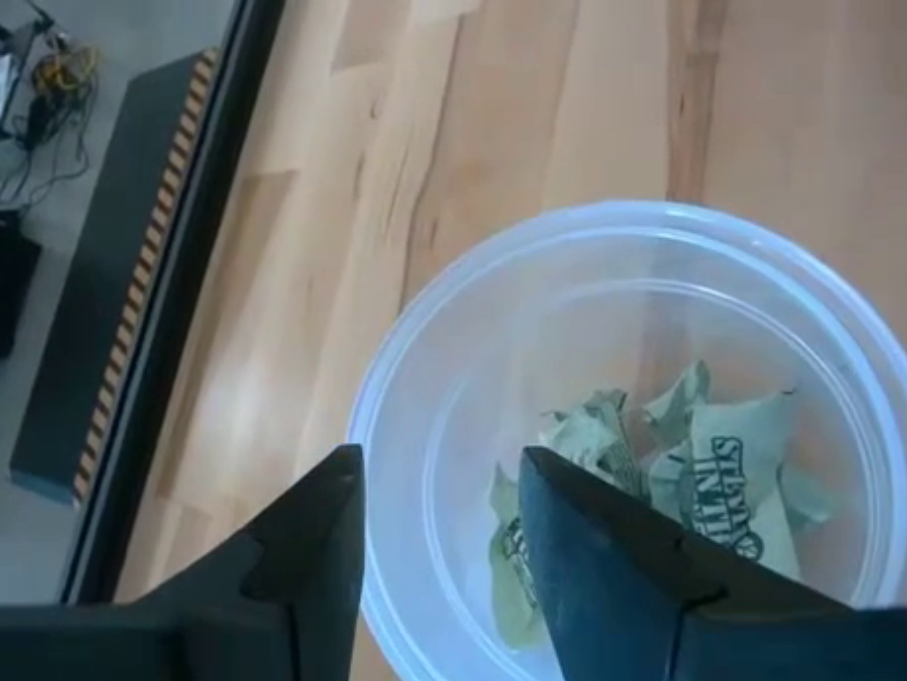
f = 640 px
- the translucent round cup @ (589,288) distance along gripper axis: 46 mm.
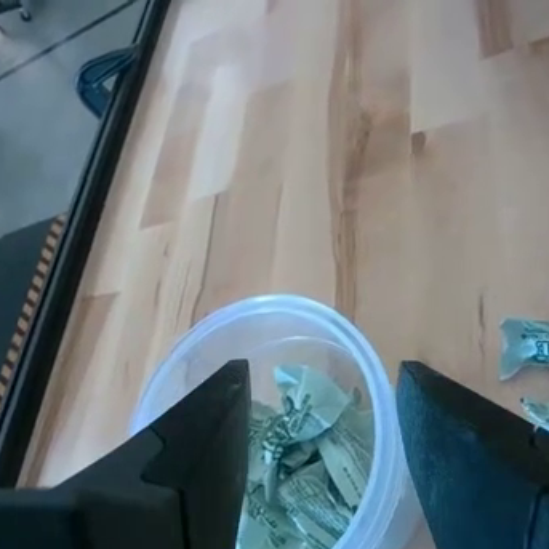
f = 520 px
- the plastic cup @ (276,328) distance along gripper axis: 83 mm.
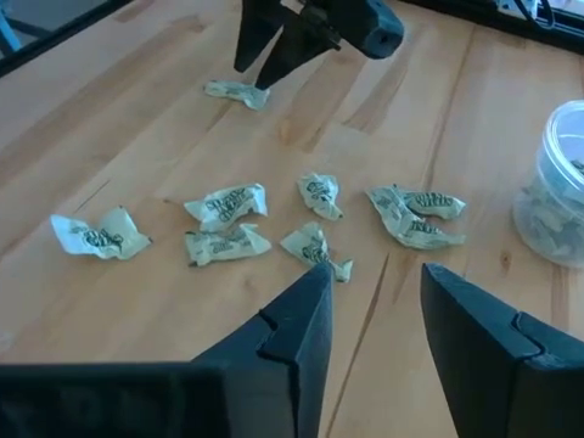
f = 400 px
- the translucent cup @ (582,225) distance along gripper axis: 139 mm.
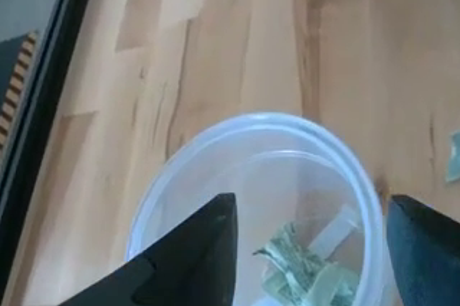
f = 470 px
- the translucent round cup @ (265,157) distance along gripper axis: 87 mm.
